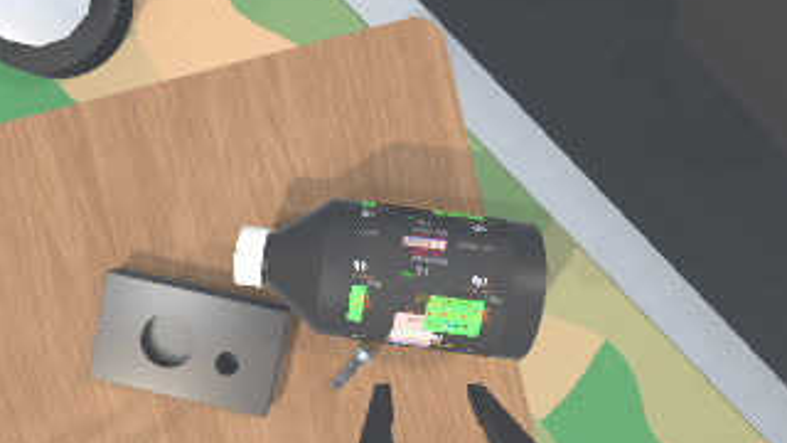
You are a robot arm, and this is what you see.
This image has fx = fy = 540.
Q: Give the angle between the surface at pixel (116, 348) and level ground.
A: 0°
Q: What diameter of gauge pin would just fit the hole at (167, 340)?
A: 31 millimeters
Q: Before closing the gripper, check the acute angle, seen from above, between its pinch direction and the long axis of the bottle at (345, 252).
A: 7°
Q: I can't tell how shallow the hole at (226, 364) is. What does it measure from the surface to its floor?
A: 14 millimeters
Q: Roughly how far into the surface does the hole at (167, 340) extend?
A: 8 millimeters
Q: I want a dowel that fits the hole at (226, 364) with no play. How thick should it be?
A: 14 millimeters
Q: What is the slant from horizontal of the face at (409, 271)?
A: 12°
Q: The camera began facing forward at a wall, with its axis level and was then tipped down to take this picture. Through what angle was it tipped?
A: 86°
